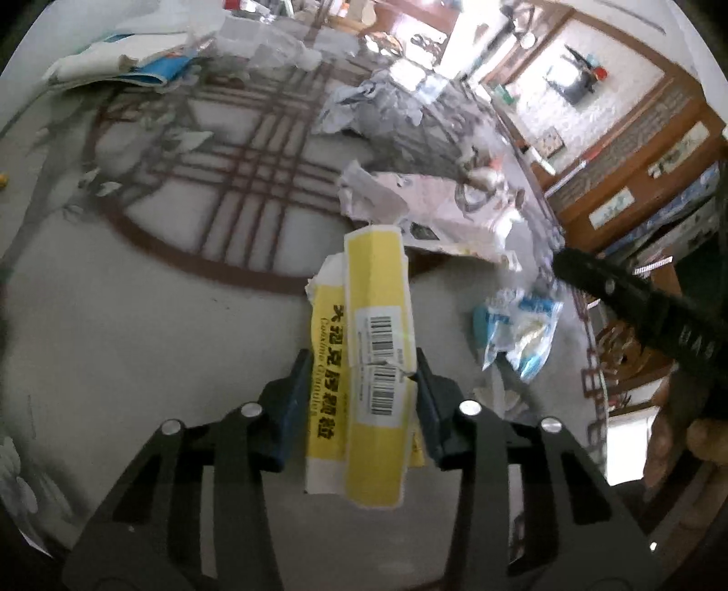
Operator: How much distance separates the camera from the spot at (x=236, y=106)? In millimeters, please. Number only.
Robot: 204
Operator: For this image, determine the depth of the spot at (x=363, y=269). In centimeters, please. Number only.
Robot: 11.7
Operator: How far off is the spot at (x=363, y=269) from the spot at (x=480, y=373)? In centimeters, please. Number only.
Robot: 13.1
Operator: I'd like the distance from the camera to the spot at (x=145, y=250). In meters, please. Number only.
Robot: 0.126
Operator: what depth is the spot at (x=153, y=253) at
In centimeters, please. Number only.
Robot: 12.8
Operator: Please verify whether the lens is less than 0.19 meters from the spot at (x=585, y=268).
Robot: yes
